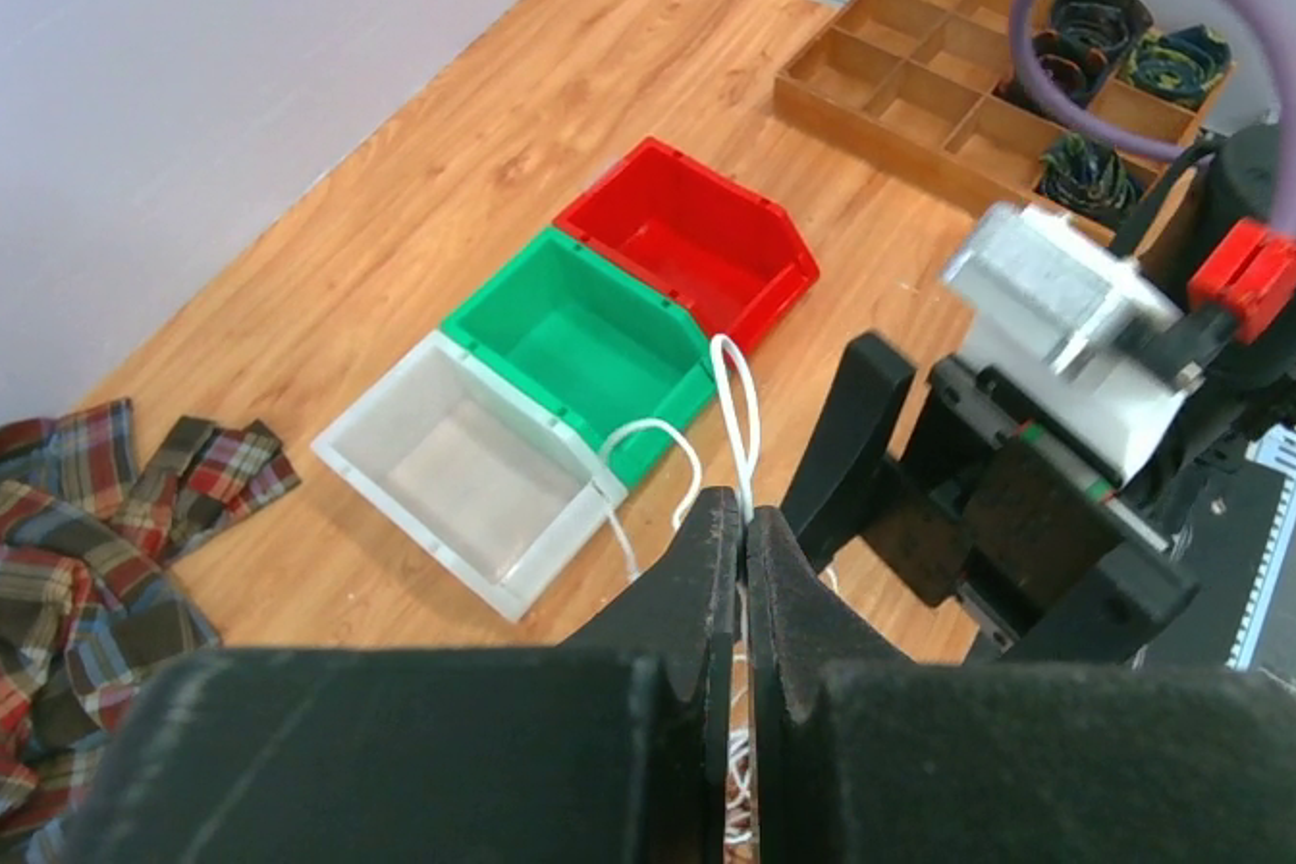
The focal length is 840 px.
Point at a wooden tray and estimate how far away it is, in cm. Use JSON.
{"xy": [886, 83], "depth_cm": 77.7}
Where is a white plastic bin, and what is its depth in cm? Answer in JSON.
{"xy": [483, 477], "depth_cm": 63.6}
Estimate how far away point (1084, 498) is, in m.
0.21
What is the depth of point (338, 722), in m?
0.03
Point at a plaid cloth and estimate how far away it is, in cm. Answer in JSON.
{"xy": [53, 527], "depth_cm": 59.7}
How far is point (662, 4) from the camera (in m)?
0.89
